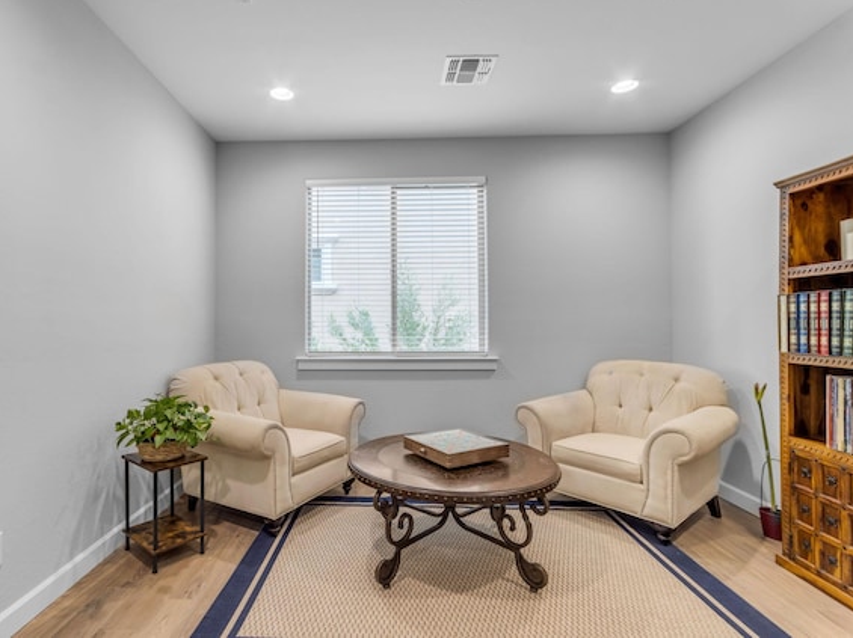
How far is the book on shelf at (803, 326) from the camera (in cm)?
214.3
